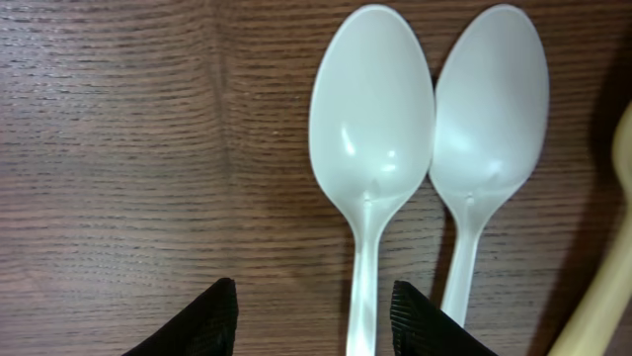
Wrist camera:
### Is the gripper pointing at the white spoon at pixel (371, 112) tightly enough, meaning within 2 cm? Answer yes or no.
No

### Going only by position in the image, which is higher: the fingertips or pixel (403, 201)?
Pixel (403, 201)

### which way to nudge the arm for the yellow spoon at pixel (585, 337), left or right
Right

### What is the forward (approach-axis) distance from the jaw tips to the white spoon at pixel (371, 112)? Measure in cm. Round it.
2 cm

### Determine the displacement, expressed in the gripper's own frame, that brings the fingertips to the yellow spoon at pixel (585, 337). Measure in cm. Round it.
Right by 11 cm, down by 4 cm and forward by 2 cm

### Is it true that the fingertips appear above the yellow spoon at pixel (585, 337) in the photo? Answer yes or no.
Yes

